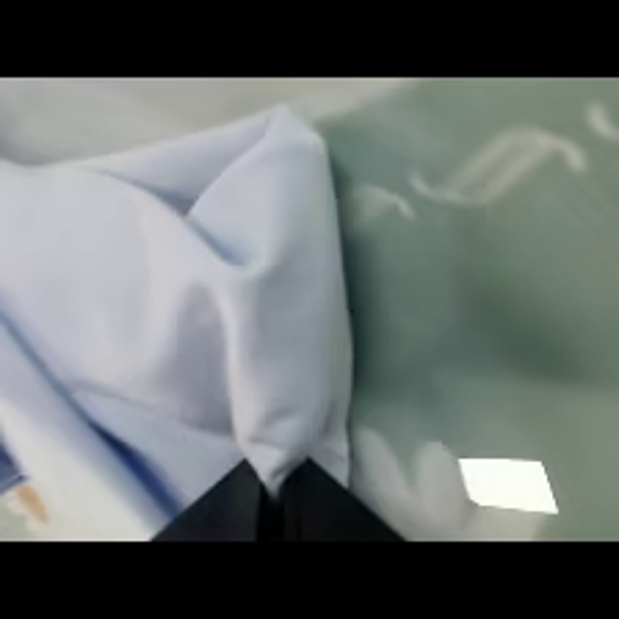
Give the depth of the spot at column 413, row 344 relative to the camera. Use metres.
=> about 0.161 m
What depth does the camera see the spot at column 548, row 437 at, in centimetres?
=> about 14.7 cm
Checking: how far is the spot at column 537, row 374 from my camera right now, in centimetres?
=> about 14.1 cm
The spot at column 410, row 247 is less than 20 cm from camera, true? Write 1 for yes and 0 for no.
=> 1
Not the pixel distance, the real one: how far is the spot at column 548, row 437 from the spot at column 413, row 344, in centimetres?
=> about 3.8 cm
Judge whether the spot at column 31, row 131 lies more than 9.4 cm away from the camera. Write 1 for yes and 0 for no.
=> 1
